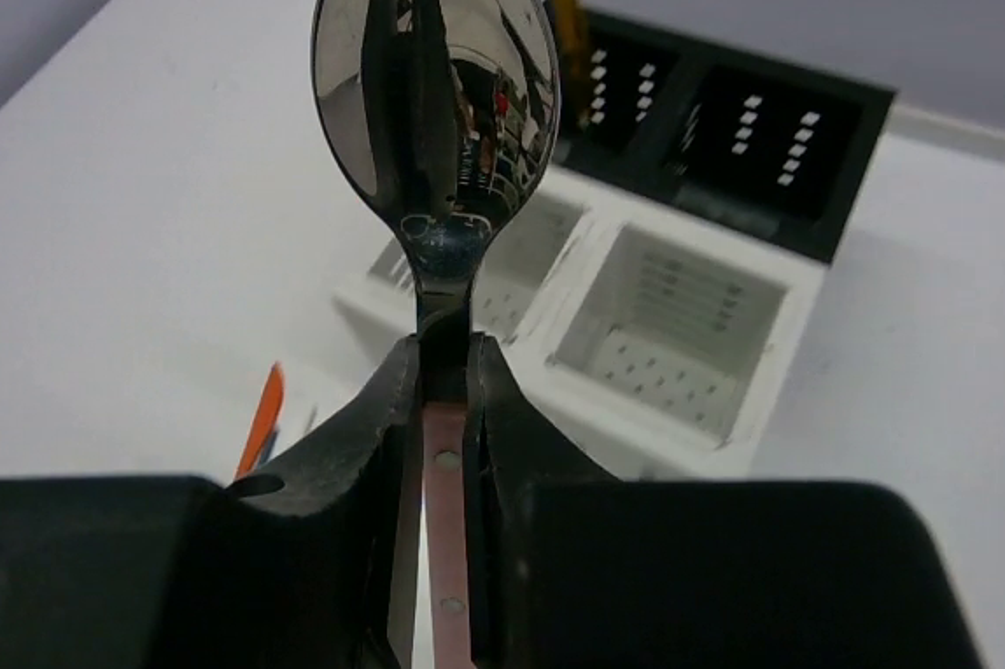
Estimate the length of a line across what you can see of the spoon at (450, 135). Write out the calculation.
True span ≈ 4.2 cm
Endpoints: (345, 174), (557, 96)
Apparent span = √((557 - 345)² + (174 - 96)²) = 226 px
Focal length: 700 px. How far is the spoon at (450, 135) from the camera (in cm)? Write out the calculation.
Depth = focal length × true span / apparent span = 700 × 4.2 / 226 = 13.0 cm
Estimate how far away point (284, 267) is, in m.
0.485
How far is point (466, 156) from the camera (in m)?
0.128
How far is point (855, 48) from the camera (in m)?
0.469
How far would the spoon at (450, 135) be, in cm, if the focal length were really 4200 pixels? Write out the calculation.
Depth = focal length × true span / apparent span = 4200 × 4.2 / 226 = 78.1 cm
